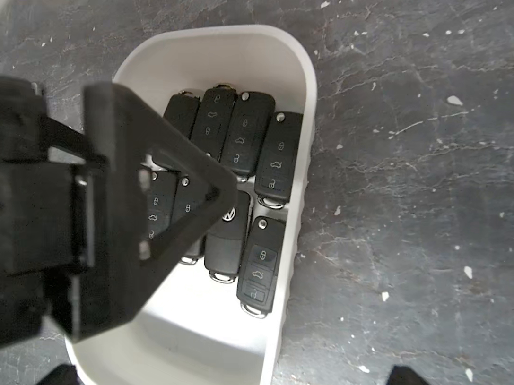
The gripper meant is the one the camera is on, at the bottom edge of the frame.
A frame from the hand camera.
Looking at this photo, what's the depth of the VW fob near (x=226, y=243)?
Roughly 9.6 in.

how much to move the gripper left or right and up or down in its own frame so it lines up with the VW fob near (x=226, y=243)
0.4 in to the left / 2.0 in down.

